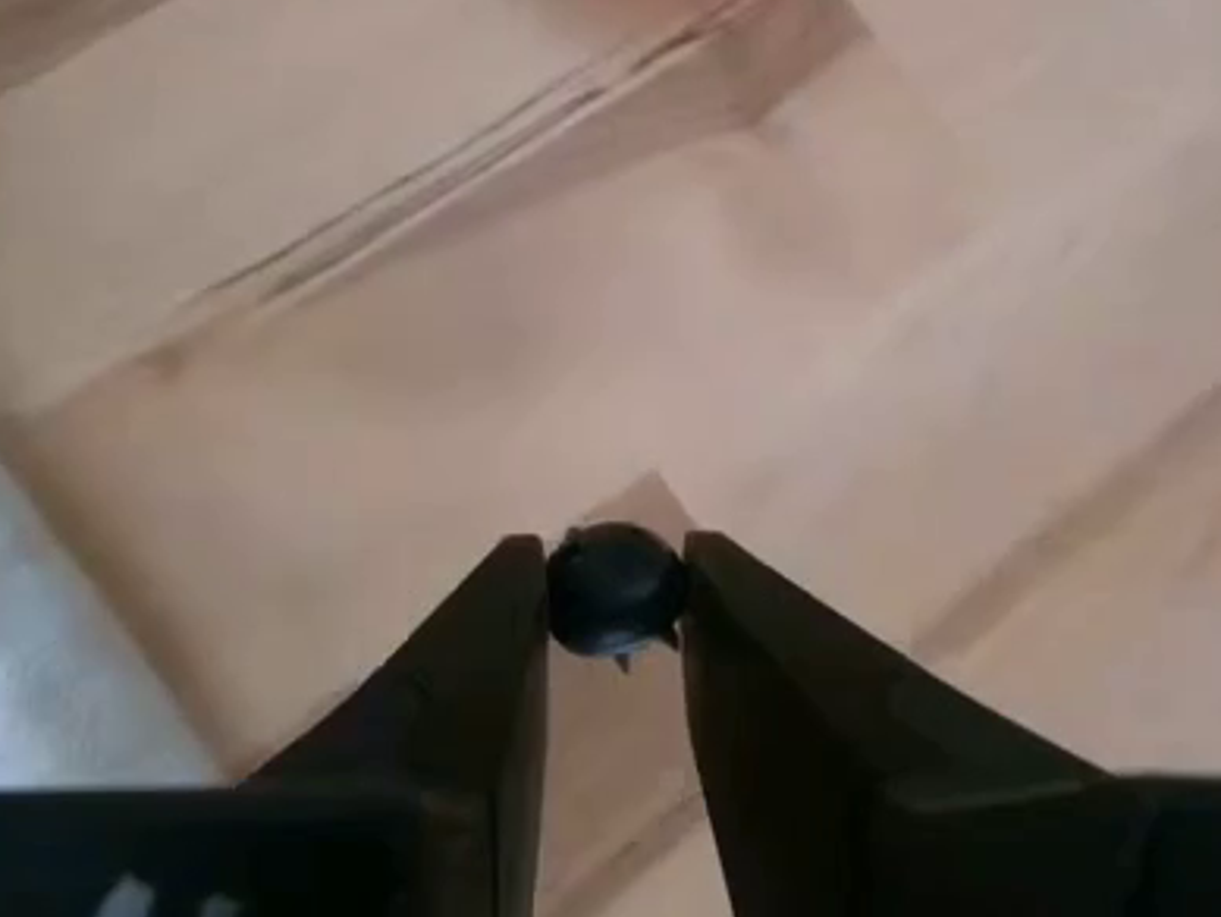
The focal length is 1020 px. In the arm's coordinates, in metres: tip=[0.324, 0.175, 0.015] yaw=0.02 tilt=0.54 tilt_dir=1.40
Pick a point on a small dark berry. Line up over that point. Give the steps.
Small dark berry: at (610, 591)
Going straight down, the gripper lands at: (627, 576)
Error right in the image ≈ -0.003 m
Error up in the image ≈ -0.001 m
Image right, in the arm's axes = (cos(yaw), sin(yaw)) = (cos(0.02), sin(0.02)) = (1.000, 0.020)
Image up, in the arm's axes = (-sin(yaw), cos(yaw)) = (-0.020, 1.000)
Move = error right × image right + error up × image up = -0.003 × (1.000, 0.020) + (-0.001) × (-0.020, 1.000) = (-0.003, -0.001) m
Goal = tip + move = (0.324, 0.175) + (-0.003, -0.001) = (0.321, 0.174) m
Distance to move = √((-0.003)² + (-0.001)²) = 0.003 m
Lined up before the move (within 0.02 m)? 0.003 < 0.02, so yes
